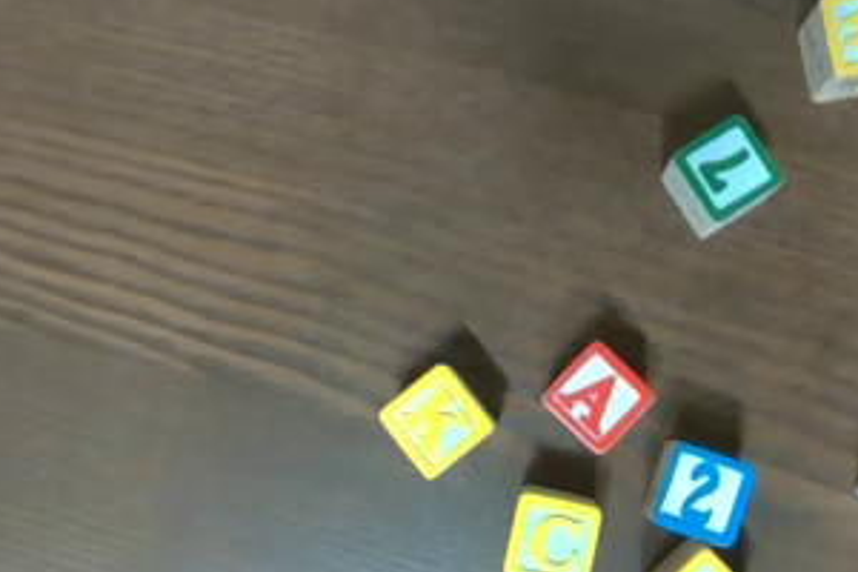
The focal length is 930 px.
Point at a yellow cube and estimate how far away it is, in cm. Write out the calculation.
Location: (436, 421)
Edges: (401, 448), (471, 394)
Size in pixels = √((471 - 401)² + (448 - 394)²) = 88 px
Actual size ≈ 3.1 cm
Distance from the camera = focal length × actual size / size in pixels = 930 × 3.1 / 88 = 32.8 cm
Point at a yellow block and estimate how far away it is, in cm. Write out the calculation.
Location: (556, 521)
Edges: (513, 531), (597, 549)
Size in pixels = √((597 - 513)² + (549 - 531)²) = 86 px
Actual size ≈ 3.0 cm
Distance from the camera = focal length × actual size / size in pixels = 930 × 3.0 / 86 = 32.4 cm
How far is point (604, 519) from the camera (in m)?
0.354
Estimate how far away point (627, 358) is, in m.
0.357
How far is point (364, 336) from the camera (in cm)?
36.0
